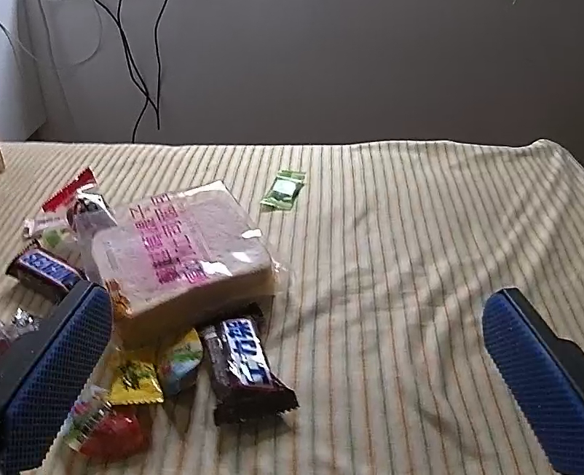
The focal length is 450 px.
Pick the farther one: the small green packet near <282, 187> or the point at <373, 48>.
The point at <373, 48>
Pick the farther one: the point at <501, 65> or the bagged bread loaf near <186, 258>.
The point at <501, 65>
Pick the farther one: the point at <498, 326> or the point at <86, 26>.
The point at <86, 26>
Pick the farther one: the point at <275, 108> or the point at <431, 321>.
The point at <275, 108>
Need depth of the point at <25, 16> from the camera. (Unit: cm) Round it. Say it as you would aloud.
Sixty-three centimetres
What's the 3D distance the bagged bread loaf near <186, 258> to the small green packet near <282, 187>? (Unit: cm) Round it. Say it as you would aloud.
Thirteen centimetres
